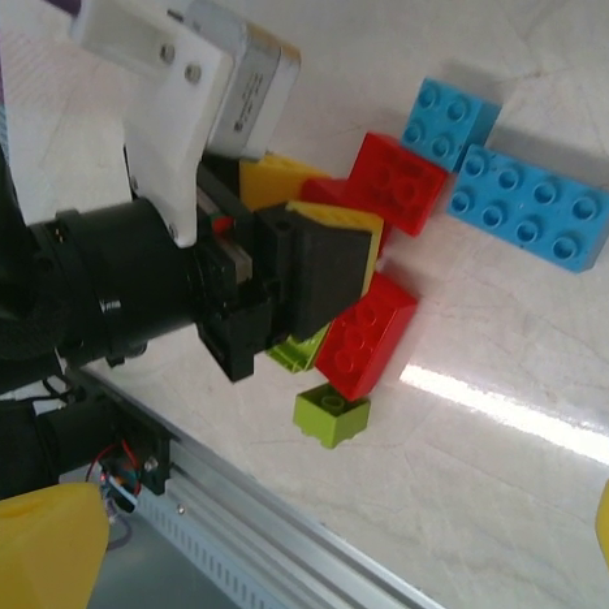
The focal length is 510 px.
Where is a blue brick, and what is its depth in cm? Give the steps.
Location: (551, 215)
Edges: (457, 183), (607, 237)
Span in the image = √((607 - 457)² + (237 - 183)²) = 159 px
Physical span ≈ 6.4 cm
Distance from the camera = focal length · physical span / span in the image = 510 · 6.4 / 159 = 20.5 cm
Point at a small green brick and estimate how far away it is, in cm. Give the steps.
Location: (325, 417)
Edges: (295, 403), (363, 429)
Span in the image = √((363 - 295)² + (429 - 403)²) = 73 px
Physical span ≈ 4.3 cm
Distance from the camera = focal length · physical span / span in the image = 510 · 4.3 / 73 = 30.0 cm
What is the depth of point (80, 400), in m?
0.552
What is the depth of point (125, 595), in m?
0.469
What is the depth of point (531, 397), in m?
0.236
